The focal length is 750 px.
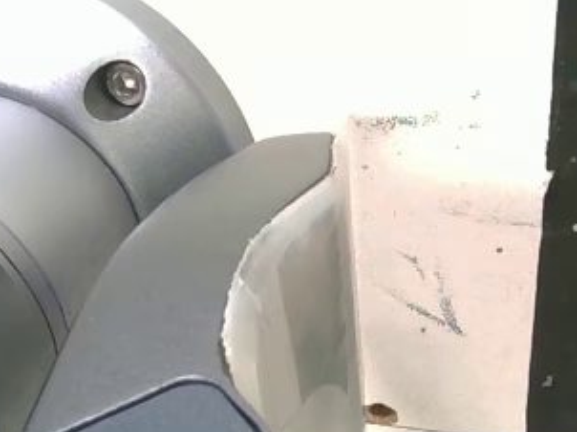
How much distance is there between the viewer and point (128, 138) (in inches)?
6.10

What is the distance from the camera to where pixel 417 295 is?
0.183 metres

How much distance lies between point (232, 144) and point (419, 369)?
0.080 metres

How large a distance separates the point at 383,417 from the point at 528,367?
0.146 feet

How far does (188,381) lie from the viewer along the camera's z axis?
75mm

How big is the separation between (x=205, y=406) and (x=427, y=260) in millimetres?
113

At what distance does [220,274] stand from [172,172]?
7.5cm

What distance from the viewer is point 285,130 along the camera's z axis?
0.557ft

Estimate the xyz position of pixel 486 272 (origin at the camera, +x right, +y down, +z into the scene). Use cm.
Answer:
(4.7, 1.3, 17.4)

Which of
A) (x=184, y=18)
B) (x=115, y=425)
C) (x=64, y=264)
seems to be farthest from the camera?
(x=184, y=18)

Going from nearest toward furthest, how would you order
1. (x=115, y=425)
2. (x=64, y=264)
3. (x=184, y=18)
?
(x=115, y=425), (x=64, y=264), (x=184, y=18)

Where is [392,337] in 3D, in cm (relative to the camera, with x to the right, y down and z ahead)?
(2.7, 3.1, 19.1)

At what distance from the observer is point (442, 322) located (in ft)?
0.606

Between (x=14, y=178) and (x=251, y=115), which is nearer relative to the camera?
(x=14, y=178)

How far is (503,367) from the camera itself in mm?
187

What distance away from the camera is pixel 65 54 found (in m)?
0.154

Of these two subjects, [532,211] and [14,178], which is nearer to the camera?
[14,178]

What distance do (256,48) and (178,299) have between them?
9.0 cm

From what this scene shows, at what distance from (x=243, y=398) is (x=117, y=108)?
0.321 ft

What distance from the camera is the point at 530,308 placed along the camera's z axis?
0.175 metres

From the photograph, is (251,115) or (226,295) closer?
(226,295)

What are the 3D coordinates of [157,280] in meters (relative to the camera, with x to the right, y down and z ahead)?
(-0.015, 0.007, 0.088)

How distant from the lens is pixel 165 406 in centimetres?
7.3
